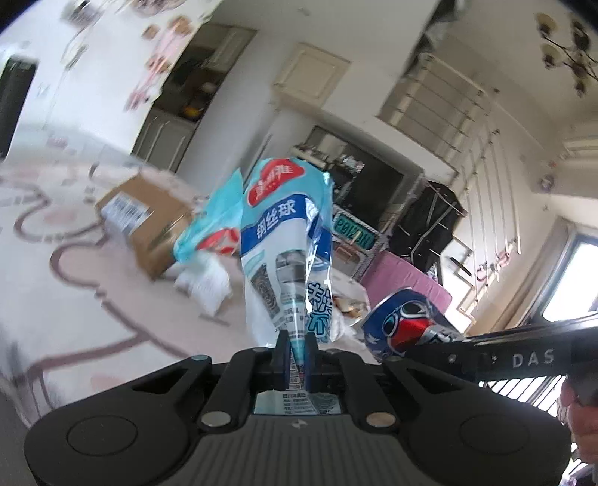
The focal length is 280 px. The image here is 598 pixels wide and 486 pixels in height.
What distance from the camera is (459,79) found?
1.61 metres

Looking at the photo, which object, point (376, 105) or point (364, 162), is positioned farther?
point (364, 162)

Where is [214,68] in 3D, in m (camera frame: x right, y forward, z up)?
(-0.754, 1.950, 1.842)

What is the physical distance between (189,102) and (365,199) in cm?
195.8

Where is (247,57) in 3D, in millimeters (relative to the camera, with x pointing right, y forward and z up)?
(-431, 1845, 1847)

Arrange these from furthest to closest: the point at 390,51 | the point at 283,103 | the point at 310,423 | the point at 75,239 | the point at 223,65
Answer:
the point at 283,103 > the point at 223,65 > the point at 390,51 > the point at 75,239 > the point at 310,423

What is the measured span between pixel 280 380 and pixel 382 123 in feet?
7.22

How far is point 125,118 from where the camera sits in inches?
39.74

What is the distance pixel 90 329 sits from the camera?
0.625 feet

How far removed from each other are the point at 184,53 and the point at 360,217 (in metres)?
2.58

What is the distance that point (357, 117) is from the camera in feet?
6.12

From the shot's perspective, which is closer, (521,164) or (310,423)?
(310,423)

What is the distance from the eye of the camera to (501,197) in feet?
6.01

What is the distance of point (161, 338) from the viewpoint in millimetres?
243

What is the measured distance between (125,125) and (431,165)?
2.04 meters

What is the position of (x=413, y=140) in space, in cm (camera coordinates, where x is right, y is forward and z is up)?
(88.4, 183.3, 100.4)

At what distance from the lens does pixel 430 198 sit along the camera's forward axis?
6.272 feet

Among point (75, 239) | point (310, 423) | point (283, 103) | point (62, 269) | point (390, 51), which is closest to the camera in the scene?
point (310, 423)

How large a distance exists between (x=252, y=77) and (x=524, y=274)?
3324mm

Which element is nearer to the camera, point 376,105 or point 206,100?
point 376,105

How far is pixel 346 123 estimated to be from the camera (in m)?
1.98

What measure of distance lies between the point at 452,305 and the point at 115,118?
2.70 meters

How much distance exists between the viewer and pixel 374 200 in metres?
2.46
